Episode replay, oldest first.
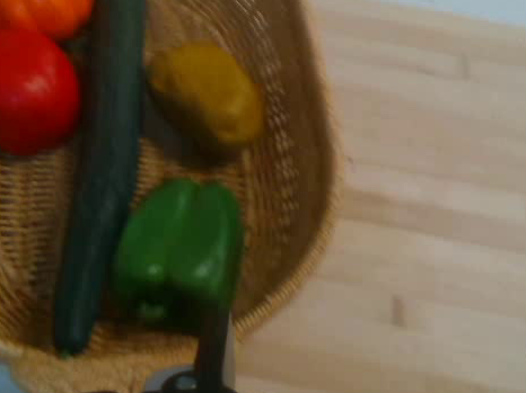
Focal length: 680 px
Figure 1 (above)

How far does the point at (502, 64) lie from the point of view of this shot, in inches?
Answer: 22.2 inches
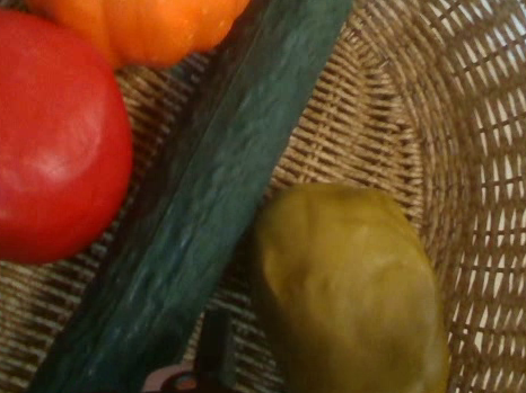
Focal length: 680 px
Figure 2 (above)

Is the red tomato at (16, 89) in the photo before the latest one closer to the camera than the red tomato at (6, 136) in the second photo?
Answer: no
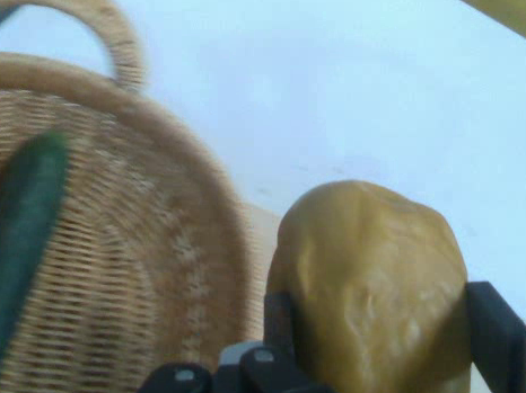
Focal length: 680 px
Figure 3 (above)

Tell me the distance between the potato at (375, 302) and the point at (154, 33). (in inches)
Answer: 15.3 inches
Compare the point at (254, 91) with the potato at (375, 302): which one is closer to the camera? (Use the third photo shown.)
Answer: the potato at (375, 302)
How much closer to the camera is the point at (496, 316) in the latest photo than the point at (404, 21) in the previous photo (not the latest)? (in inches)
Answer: 5.3 inches
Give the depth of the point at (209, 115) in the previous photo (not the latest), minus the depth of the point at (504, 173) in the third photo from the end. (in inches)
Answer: -11.2 inches
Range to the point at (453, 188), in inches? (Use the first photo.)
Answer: 19.7 inches
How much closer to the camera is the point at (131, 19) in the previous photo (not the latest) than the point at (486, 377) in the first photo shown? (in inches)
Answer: 8.8 inches
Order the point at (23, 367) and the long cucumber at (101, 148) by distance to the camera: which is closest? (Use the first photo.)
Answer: the point at (23, 367)
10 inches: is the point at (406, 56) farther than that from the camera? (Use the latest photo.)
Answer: yes
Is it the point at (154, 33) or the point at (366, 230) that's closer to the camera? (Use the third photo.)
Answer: the point at (366, 230)
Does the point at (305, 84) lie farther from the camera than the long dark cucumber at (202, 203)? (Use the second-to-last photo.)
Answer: yes
